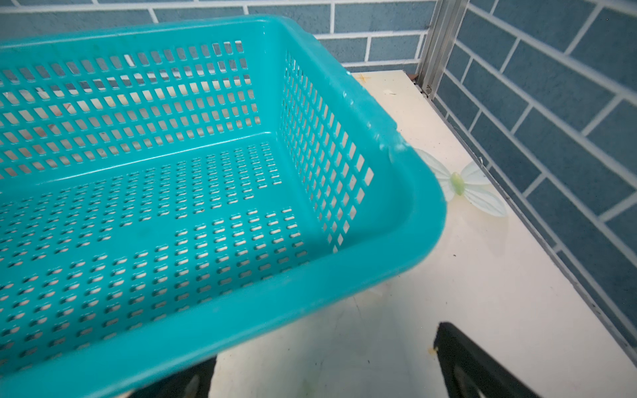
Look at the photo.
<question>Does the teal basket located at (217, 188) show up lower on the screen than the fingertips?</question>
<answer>No</answer>
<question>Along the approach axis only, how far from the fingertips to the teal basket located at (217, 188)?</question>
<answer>15.0 cm</answer>
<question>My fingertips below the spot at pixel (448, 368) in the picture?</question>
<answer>No</answer>
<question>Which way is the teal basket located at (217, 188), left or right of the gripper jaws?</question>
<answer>Left</answer>
